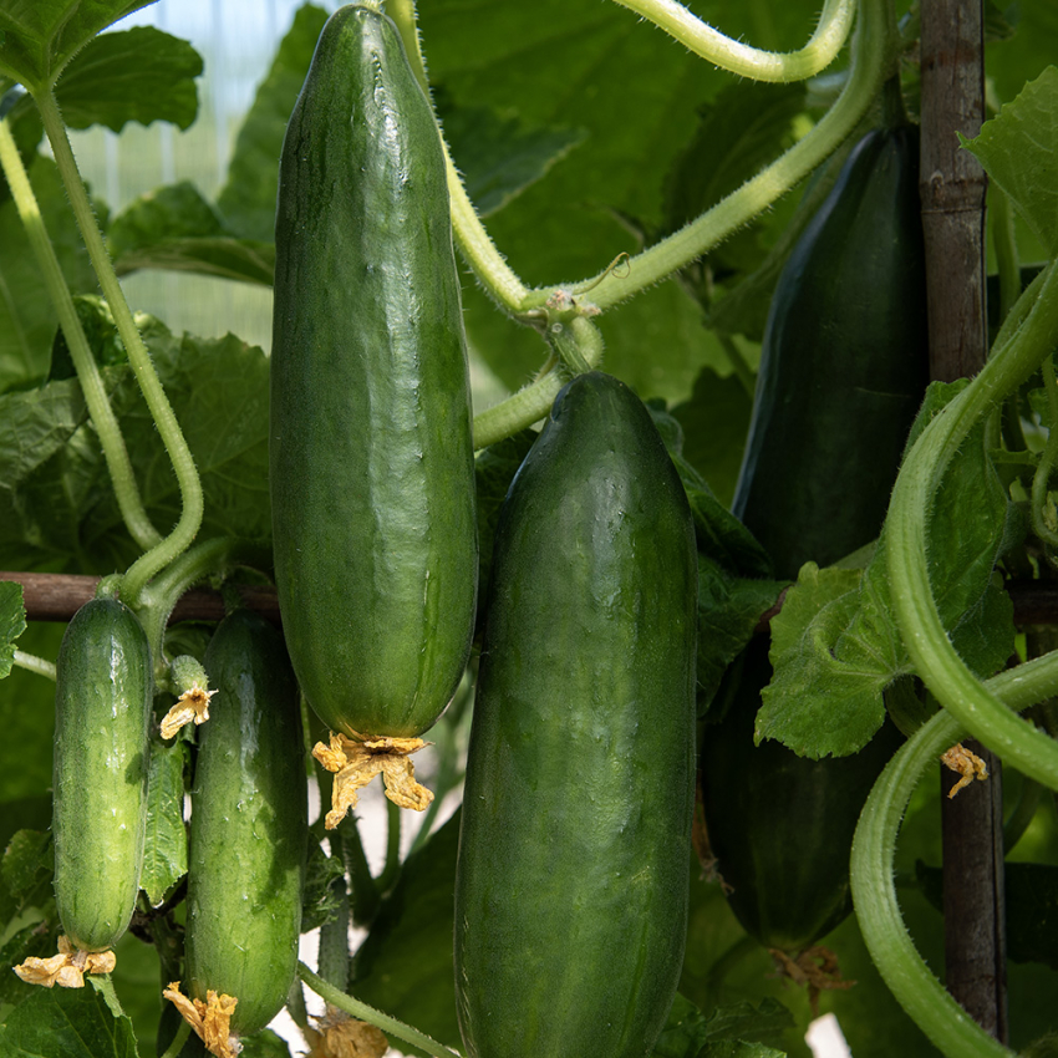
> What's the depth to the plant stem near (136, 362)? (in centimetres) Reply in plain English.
The plant stem near (136, 362) lies at roughly 44.0 cm from the camera.
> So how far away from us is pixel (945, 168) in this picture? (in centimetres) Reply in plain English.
From where the picture was taken, pixel (945, 168) is about 45.7 cm away.
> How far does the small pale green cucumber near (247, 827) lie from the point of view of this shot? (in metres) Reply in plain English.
The distance between the lens and the small pale green cucumber near (247, 827) is 0.412 m.
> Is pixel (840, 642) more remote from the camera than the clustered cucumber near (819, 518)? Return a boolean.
False
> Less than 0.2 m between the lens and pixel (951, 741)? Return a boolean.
False
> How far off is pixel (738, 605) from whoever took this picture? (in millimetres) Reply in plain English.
Seen from the camera, pixel (738, 605) lies at a depth of 458 mm.
